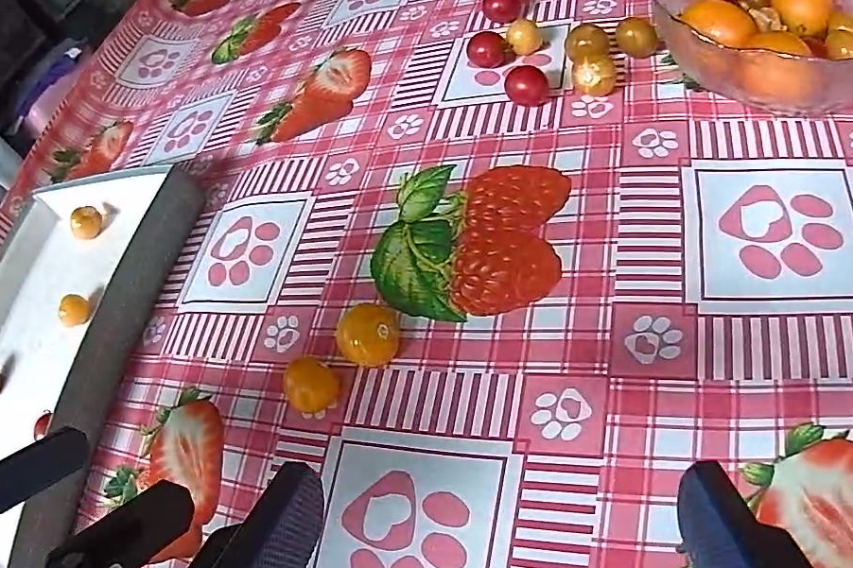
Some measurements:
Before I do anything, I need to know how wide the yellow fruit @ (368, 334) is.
roughly 24 mm
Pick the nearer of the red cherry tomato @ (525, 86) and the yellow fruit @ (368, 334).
the yellow fruit
